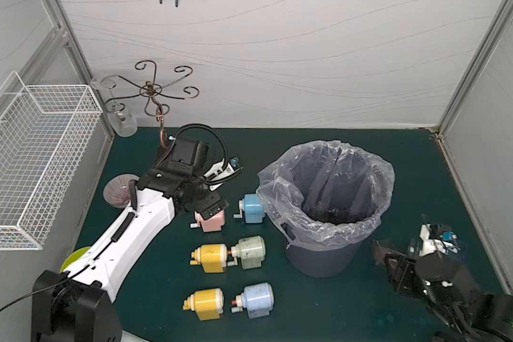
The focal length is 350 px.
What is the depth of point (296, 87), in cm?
114.4
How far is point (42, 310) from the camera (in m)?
0.426
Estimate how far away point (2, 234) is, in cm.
56.4
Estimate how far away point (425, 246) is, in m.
0.652
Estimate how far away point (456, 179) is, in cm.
114.5
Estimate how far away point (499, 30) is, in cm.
95.5
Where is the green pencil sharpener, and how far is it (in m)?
(251, 251), 0.859 m
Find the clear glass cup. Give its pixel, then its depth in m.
(119, 118), 0.992 m
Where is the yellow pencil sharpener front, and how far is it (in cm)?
(208, 304), 77.4 cm
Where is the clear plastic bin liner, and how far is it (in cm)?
(318, 194), 87.6 cm
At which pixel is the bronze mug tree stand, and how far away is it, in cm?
(155, 93), 88.9 cm
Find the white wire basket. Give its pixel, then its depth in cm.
(5, 186), 69.6 cm
